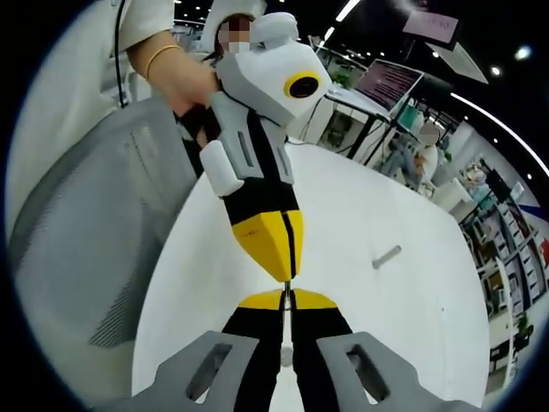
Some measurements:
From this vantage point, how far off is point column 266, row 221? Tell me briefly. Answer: The range from the camera to point column 266, row 221 is 0.098 m.
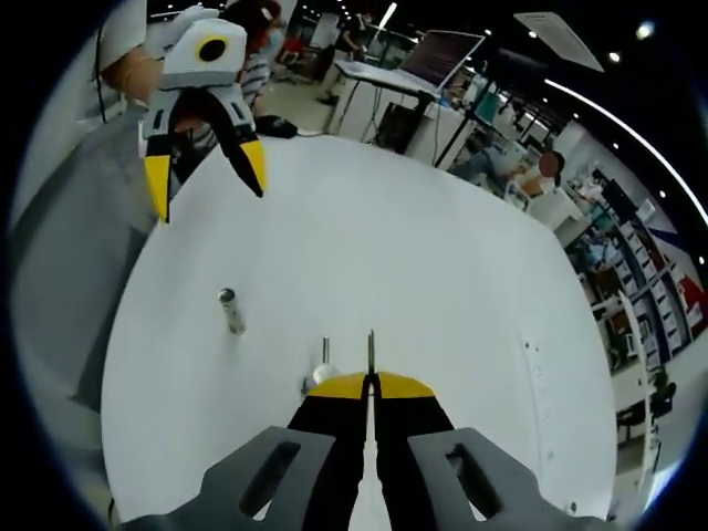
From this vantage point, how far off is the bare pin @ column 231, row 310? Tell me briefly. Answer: The range from the camera to the bare pin @ column 231, row 310 is 0.158 m.
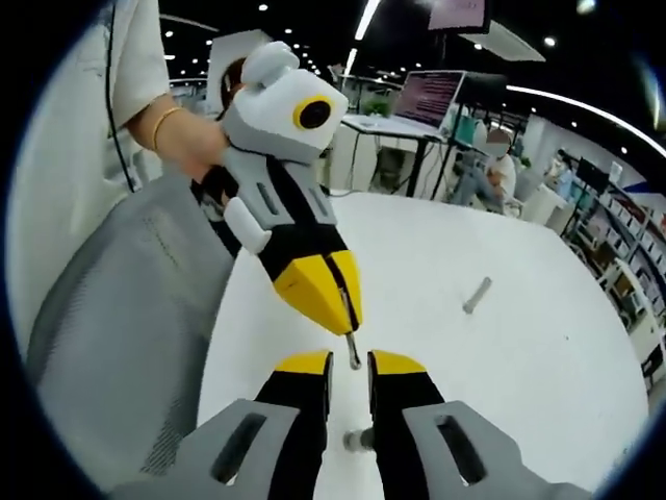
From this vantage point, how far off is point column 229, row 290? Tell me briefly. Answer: The range from the camera to point column 229, row 290 is 0.259 m.
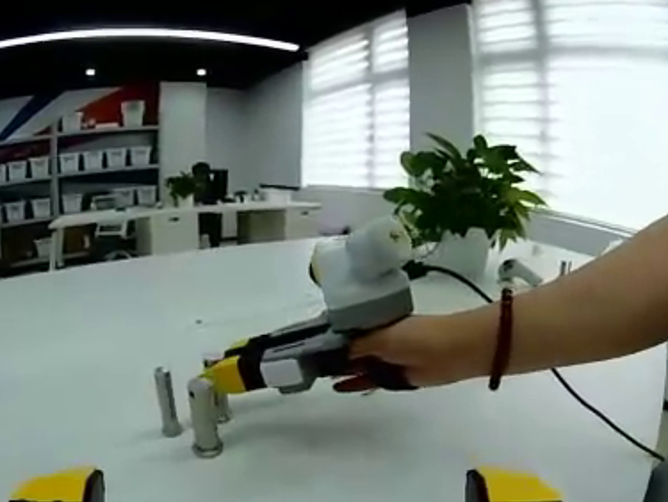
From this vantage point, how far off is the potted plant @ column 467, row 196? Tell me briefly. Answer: The range from the camera to the potted plant @ column 467, row 196 is 0.848 m.
